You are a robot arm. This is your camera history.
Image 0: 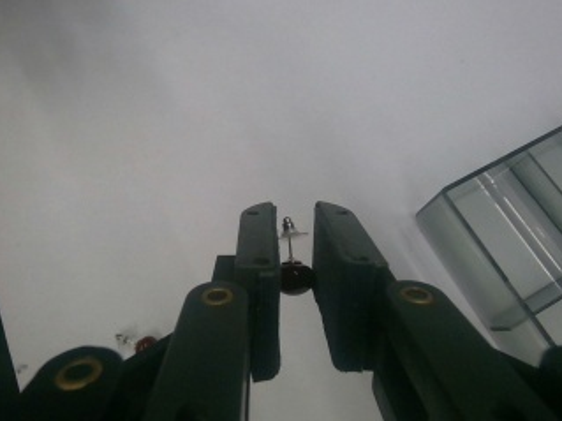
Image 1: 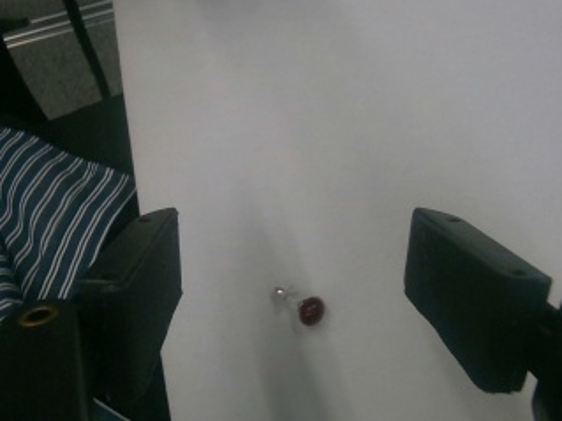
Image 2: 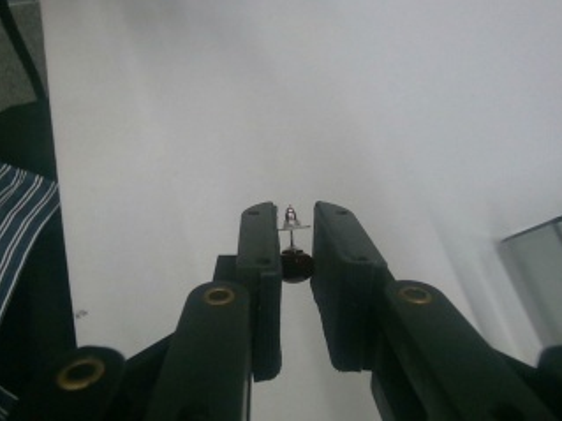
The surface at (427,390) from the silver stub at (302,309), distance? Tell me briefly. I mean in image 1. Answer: Best guess: 5.3 cm.
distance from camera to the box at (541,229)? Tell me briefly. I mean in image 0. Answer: Looks like 20.6 cm.
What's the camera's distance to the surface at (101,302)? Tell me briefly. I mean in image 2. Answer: 17.0 cm or so.
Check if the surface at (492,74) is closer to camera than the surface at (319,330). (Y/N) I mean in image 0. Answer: N.
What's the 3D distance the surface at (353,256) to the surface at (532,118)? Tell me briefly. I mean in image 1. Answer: About 10.5 cm apart.
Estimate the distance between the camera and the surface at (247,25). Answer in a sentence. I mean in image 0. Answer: The camera is 24.2 cm from the surface at (247,25).
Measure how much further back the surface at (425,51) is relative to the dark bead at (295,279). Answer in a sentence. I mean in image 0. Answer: The surface at (425,51) sits 14.6 cm further back.
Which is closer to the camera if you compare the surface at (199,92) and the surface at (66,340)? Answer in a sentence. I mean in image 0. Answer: The surface at (66,340) is closer.
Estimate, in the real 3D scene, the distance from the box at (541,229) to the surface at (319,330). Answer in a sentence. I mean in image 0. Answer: It's about 12.7 cm.
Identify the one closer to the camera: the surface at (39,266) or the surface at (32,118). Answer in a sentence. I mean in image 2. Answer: I'd say the surface at (39,266).
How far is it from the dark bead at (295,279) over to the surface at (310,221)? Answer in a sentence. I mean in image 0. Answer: It comes to 10.7 cm.
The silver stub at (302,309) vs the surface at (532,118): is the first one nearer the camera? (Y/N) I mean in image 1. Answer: Y.
